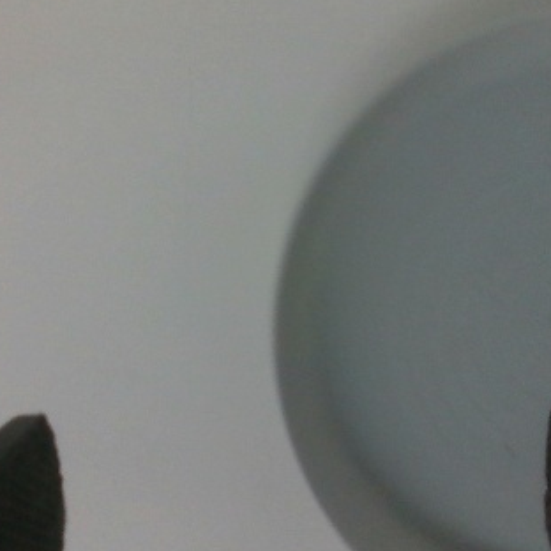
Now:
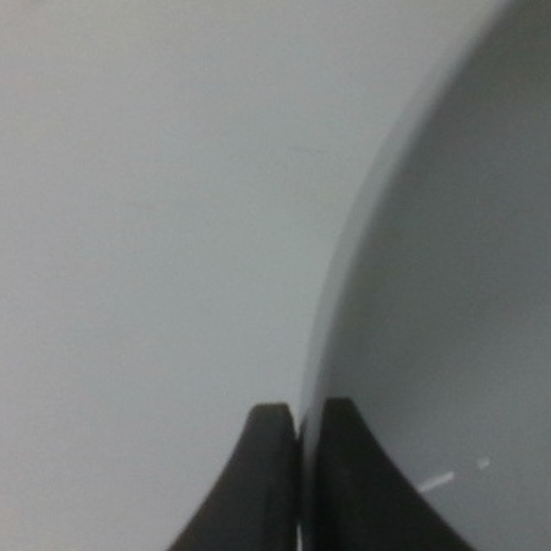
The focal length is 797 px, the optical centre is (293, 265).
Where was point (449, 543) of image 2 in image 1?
on the gripper
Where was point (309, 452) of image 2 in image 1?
on the gripper
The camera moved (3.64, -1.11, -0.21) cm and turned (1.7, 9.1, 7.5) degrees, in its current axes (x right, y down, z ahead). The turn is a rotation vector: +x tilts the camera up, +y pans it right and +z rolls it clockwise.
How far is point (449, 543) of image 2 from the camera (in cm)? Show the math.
In image 1: it moves with the camera, so can't triangulate
Depth by eye ≈ 7.9 cm
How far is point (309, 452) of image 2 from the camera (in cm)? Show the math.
In image 1: it moves with the camera, so can't triangulate
Depth by eye ≈ 11.8 cm
